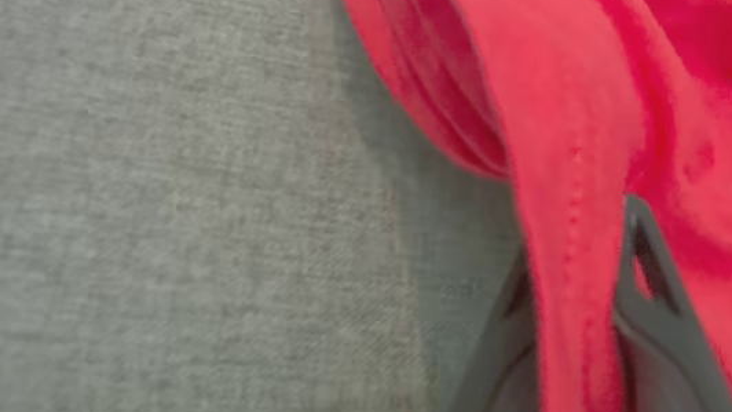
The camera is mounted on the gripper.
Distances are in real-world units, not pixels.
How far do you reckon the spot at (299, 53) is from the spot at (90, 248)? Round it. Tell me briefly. Somewhere around 2 in.
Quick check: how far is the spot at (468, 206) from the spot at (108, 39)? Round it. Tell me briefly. Somewhere around 3 in.
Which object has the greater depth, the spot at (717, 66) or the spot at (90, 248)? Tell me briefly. The spot at (717, 66) is the farther one.
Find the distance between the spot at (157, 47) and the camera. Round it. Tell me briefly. Roughly 5 in.
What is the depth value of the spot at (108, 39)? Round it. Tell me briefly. I'd estimate 5 in.
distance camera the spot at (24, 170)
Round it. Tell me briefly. Roughly 5 in from the viewpoint.
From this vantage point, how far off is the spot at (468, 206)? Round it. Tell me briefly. The camera is 5 in from the spot at (468, 206).
